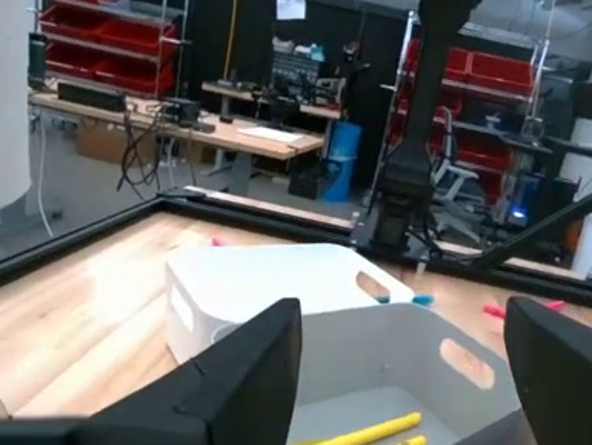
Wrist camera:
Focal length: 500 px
**Question:** For this image, is the surface at (342, 187) less than 1.9 m away from the camera? Return a boolean.
**Answer:** False

**Question:** For this image, is the surface at (225, 388) less than 0.1 m away from the camera? Return a boolean.
**Answer:** True

**Question:** For this image, is the surface at (399, 250) less than 0.6 m away from the camera? Return a boolean.
**Answer:** False

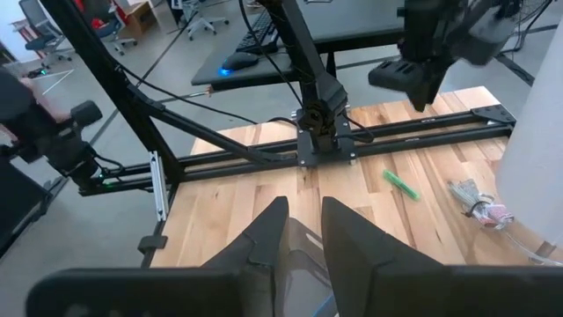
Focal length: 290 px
**Question:** For this image, is the surface at (523, 204) less than 0.2 m away from the camera? Return a boolean.
**Answer:** False

**Question:** For this image, is the surface at (230, 130) less than 0.4 m away from the camera? Return a boolean.
**Answer:** False

**Question:** For this image, is the surface at (433, 110) less than 1.2 m away from the camera? Return a boolean.
**Answer:** True

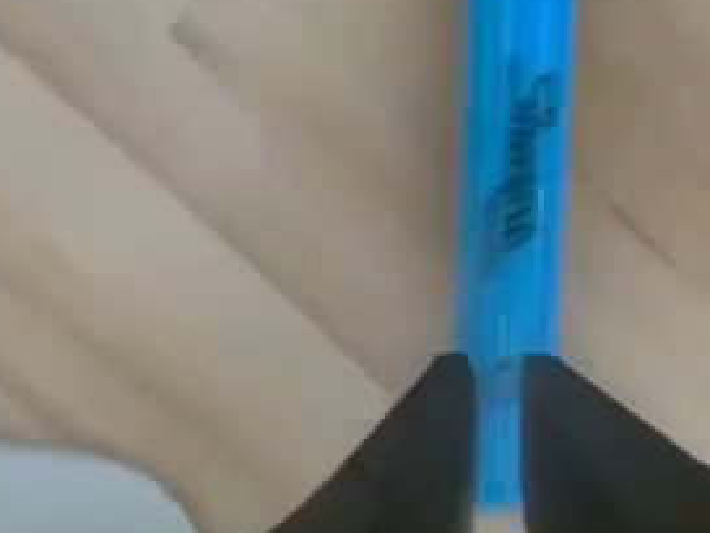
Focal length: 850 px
**Question:** For this image, is the surface at (565, 378) less than 0.2 m away from the camera? Return a boolean.
**Answer:** True

**Question:** For this image, is the surface at (63, 448) less than 0.09 m away from the camera? Return a boolean.
**Answer:** False

**Question:** For this image, is the surface at (516, 183) less than 0.2 m away from the camera? Return a boolean.
**Answer:** True

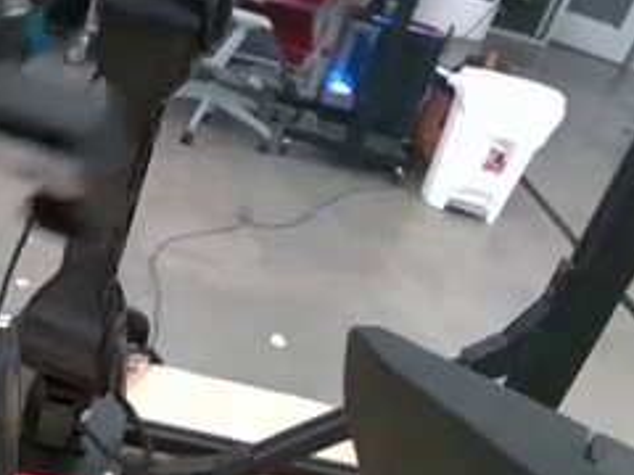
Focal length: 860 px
**Question:** For this image, is the surface at (492, 207) less than 8 m away from the camera? Return a boolean.
**Answer:** True

**Question:** For this image, is the surface at (373, 122) less than 2 m away from the camera? Return a boolean.
**Answer:** False

**Question:** For this image, is the surface at (490, 96) less than 5.5 m away from the camera? Return a boolean.
**Answer:** True

